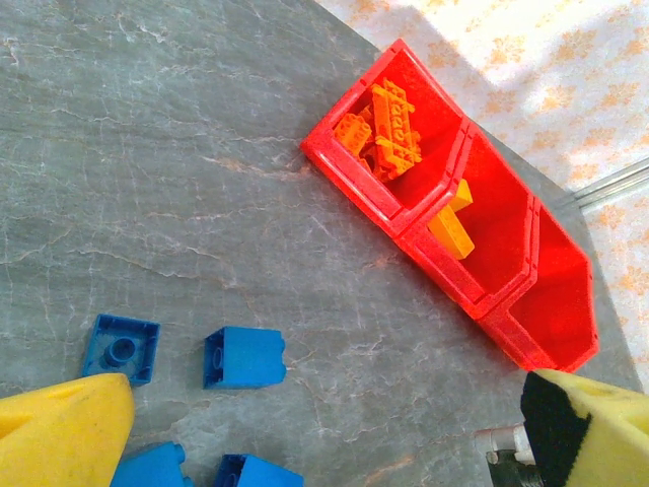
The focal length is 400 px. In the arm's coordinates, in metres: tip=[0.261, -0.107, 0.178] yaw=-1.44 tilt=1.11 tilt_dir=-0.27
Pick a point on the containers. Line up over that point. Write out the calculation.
Containers: at (395, 213)
Spot straight below the gripper: (134, 434)
Error right in the picture ≈ 0.175 m
Error up in the picture ≈ 0.187 m
Picture right, in the arm's axes = (cos(yaw), sin(yaw)) = (cos(-1.44), sin(-1.44)) = (0.130, -0.991)
Picture up, in the arm's axes = (-sin(yaw), cos(yaw)) = (0.991, 0.130)
Move = error right · picture right + error up · picture up = 0.175 · (0.130, -0.991) + 0.187 · (0.991, 0.130) = (0.208, -0.149) m
Target = tip + move = (0.261, -0.107) + (0.208, -0.149) = (0.469, -0.256) m
Distance to move = √(0.208² + (-0.149)²) = 0.256 m
Lined up to begin with (within 0.02 m)? 0.256 ≥ 0.02, so no
